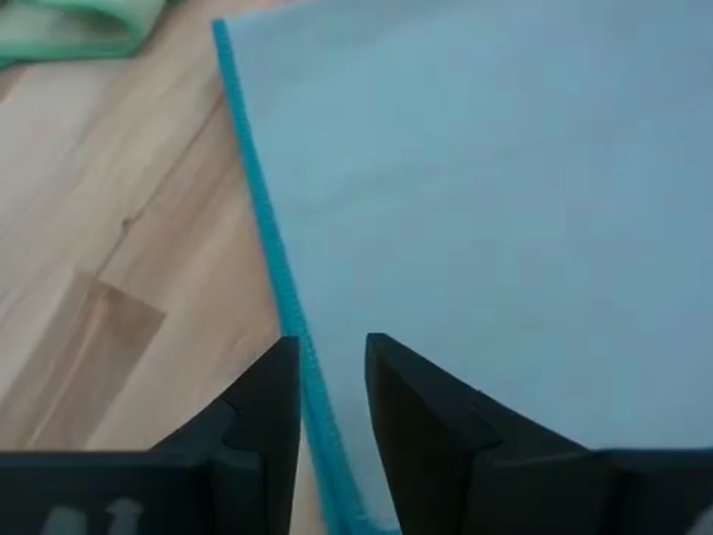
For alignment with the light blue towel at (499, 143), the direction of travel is right.
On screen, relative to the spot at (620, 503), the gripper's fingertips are higher.
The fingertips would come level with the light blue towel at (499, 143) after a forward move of 78 millimetres.
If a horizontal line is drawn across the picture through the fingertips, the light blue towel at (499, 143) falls above it.
